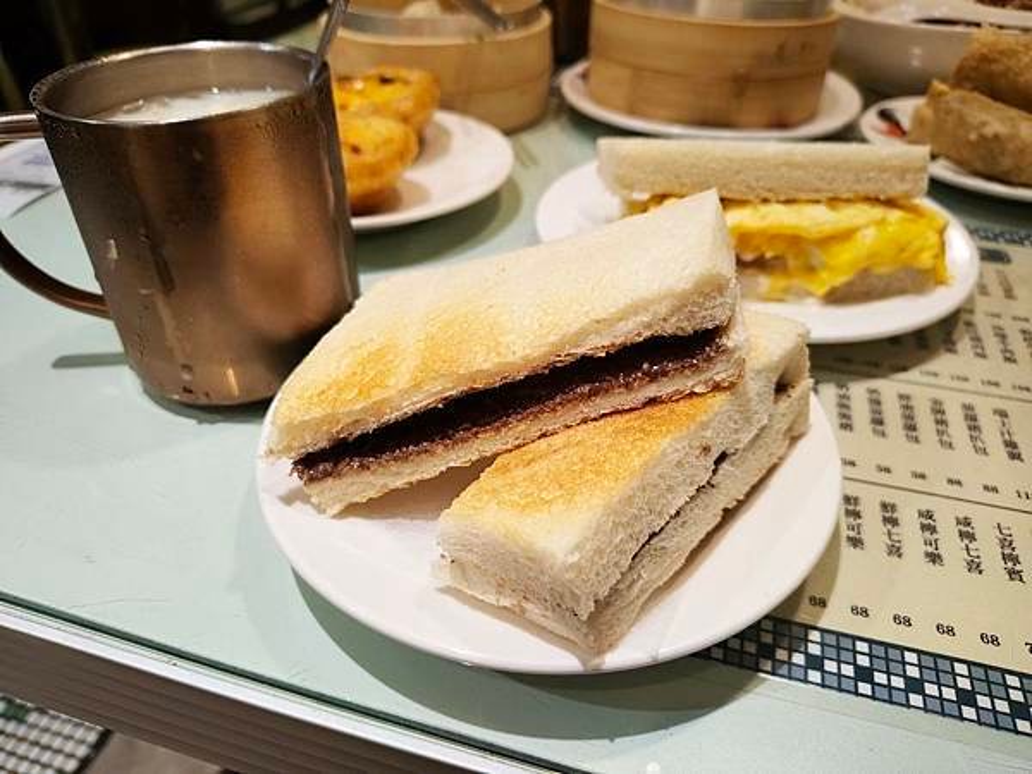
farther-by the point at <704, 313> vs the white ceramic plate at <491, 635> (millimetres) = 43
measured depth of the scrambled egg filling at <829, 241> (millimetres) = 402
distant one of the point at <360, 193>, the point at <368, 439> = point at <360, 193>
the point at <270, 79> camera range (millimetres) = 345
